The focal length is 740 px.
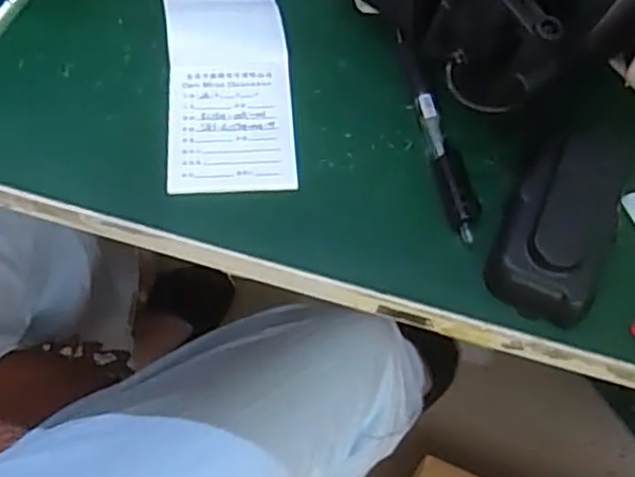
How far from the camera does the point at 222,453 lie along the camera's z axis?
46.5cm

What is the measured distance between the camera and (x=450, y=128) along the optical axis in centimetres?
40.2

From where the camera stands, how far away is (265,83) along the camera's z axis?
41.0 cm

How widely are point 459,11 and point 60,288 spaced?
0.461 meters

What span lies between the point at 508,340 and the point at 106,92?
9.64 inches

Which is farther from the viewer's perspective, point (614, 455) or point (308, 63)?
point (614, 455)

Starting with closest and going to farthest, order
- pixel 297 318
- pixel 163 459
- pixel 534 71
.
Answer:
pixel 534 71 < pixel 163 459 < pixel 297 318

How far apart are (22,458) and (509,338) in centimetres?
31.7

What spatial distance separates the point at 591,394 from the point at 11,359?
0.802m

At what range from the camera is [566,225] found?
1.147ft

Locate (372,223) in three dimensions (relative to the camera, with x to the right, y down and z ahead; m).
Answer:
(0.027, -0.008, 0.371)

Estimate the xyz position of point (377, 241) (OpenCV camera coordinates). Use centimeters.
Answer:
(2.9, 0.1, 36.5)

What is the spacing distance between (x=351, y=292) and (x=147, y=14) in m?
0.207

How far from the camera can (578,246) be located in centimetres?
34.5

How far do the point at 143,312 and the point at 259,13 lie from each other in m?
0.740

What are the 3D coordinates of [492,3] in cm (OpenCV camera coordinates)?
(8.4, -11.3, 35.7)

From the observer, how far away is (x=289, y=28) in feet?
1.427

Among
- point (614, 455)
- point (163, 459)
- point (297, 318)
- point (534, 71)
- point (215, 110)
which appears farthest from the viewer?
point (614, 455)

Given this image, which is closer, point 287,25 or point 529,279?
point 529,279

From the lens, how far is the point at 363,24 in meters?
0.446

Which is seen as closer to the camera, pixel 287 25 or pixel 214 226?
pixel 214 226

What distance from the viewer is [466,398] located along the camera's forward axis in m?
1.083

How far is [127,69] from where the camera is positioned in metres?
0.411
